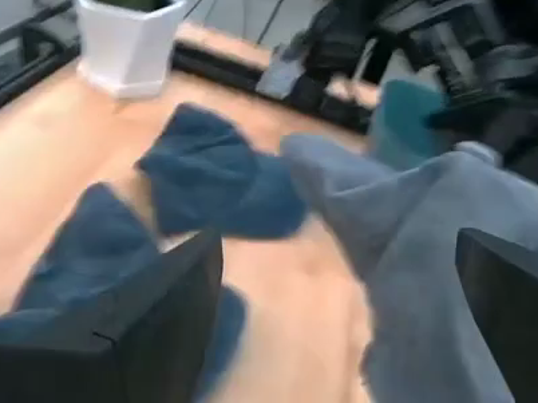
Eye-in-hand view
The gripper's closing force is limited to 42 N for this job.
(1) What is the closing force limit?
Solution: 42 N.
(2) What is the forward (approach-axis) distance from the jaw tips to the spot at (438, 216)? In inches, please.
Solution: 2
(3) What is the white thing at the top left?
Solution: It looks like a white faceted pot, with something dark green in it.
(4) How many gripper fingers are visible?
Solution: Two dark gripper fingers are visible.
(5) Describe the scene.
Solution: Several blue and greyish-blue cloths lie on a light wooden surface, seen between two dark gripper fingers. A white pot stands at the top left, and a teal container and dark equipment are at the top right. The picture is blurry.
(6) Does the extended centerline of the gripper come within 0.8 in of the spot at (438, 216)?
Solution: No.
